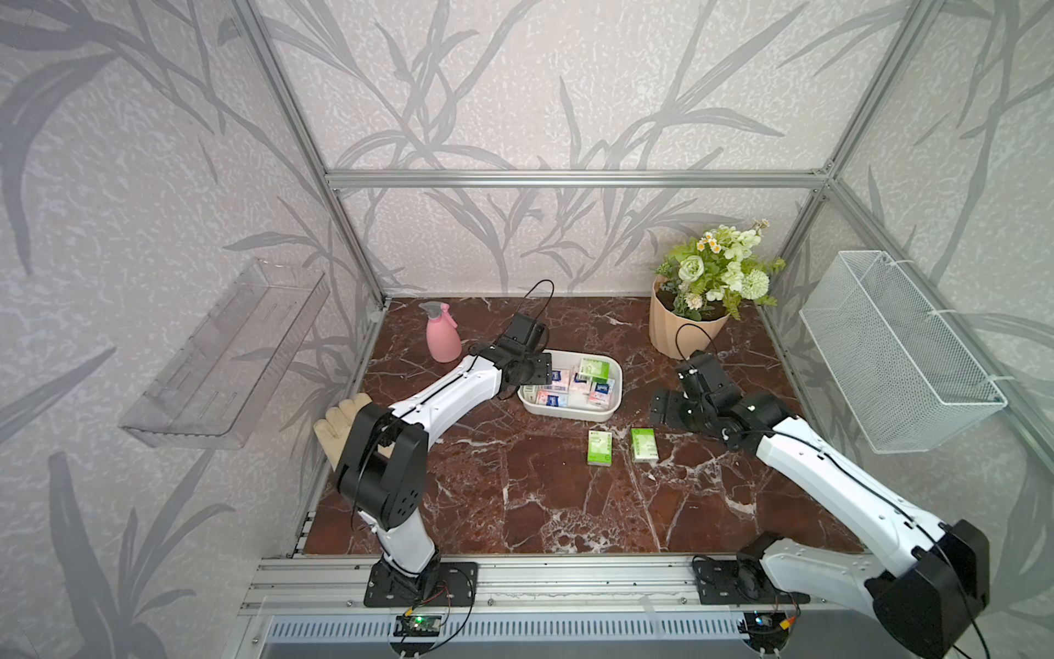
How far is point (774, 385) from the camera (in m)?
1.035
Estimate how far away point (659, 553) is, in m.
0.788
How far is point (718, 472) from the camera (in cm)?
89.0
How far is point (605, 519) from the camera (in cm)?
82.7
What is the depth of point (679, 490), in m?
0.864
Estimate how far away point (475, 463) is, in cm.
90.3
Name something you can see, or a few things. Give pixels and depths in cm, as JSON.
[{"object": "artificial green white flowers", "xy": [702, 271], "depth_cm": 89.7}, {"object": "pink spray bottle", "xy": [444, 344], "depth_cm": 104.7}]
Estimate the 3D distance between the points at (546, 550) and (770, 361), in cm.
74.8
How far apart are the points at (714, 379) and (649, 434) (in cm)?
35.6
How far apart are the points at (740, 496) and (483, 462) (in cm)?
55.7
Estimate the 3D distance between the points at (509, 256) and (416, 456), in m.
0.792
